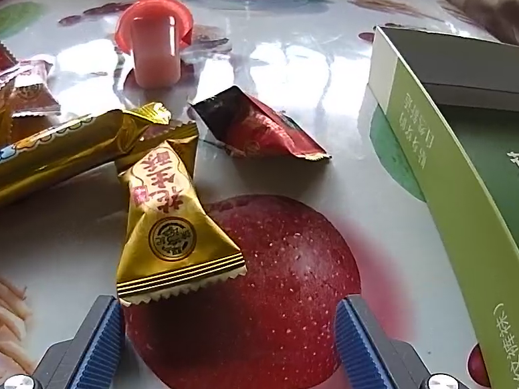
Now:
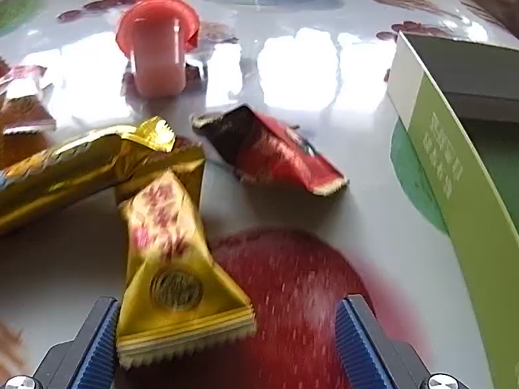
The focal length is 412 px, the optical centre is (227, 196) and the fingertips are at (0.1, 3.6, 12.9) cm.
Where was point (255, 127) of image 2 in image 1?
[244, 106]
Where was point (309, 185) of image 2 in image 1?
[293, 152]
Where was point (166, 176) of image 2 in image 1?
[163, 146]
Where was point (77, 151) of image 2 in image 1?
[83, 125]
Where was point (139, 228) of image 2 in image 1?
[139, 188]
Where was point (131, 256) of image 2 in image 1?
[131, 211]
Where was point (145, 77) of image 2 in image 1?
[143, 69]
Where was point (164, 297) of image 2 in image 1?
[161, 245]
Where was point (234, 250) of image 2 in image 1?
[225, 214]
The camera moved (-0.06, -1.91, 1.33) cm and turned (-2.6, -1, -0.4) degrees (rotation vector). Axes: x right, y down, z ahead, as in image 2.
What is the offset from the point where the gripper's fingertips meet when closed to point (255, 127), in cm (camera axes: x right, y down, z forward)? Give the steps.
In image 1: (244, 106)
Lens distortion: small
Corrected for the turn = (244, 106) rotated by (2.6, 1, 0.4) degrees = (252, 86)
Disparity in y = 86 - 127 = -41 px
Pixels from centre = 86 - 196 = -110 px
Depth = (focal length · move down - pixels from centre · move ahead) / disparity = (412 · (-1.91) - (-110) · 1.33) / (-41) = (-786.92 - (-146.3)) / (-41) = -640.62 / (-41) = 15.6 cm
Right of the camera = (x - centre x) · depth / focal length = (255 - 227) · 15.6 / 412 = 1.1 cm
Down from the camera = (y - centre y) · depth / focal length = (127 - 196) · 15.6 / 412 = -2.6 cm
From the fingertips = (right, down, depth) - fingertips = (1.1, -2.6, 15.6) - (0.1, 3.6, 12.9) = (1.0, -6.2, 2.7) cm
Between the fingers? no
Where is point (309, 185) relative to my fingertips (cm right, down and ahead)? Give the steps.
In image 1: (293, 152)
Lens distortion: small
Corrected for the turn = (293, 152) rotated by (2.6, 1, 0.4) degrees = (301, 133)
Disparity in y = 133 - 185 = -52 px
Pixels from centre = 133 - 196 = -63 px
Depth = (focal length · move down - pixels from centre · move ahead) / disparity = (412 · (-1.91) - (-63) · 1.33) / (-52) = (-786.92 - (-83.79)) / (-52) = -703.13 / (-52) = 13.5 cm
Right of the camera = (x - centre x) · depth / focal length = (309 - 227) · 13.5 / 412 = 2.7 cm
Down from the camera = (y - centre y) · depth / focal length = (185 - 196) · 13.5 / 412 = -0.4 cm
From the fingertips = (right, down, depth) - fingertips = (2.7, -0.4, 13.5) - (0.1, 3.6, 12.9) = (2.6, -4.0, 0.6) cm
Between the fingers? no
